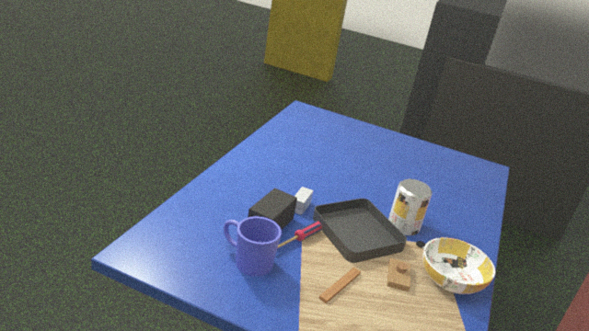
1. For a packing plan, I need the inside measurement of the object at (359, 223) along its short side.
6 inches
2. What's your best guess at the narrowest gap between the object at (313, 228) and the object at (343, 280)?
5 inches
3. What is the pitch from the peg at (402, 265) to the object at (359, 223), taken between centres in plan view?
6 inches
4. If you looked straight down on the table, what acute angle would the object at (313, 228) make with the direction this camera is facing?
39 degrees
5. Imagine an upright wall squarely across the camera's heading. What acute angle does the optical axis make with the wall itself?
60 degrees
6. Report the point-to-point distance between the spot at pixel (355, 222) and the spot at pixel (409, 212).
5 inches
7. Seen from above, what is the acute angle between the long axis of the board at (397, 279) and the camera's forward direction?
7 degrees
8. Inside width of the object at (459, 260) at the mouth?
5 inches
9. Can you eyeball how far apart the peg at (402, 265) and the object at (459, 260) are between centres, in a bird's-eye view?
4 inches
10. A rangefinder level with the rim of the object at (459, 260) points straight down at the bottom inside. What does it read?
2 inches
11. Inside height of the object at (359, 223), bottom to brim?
1 inch
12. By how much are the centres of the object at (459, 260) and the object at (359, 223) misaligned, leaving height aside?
9 inches
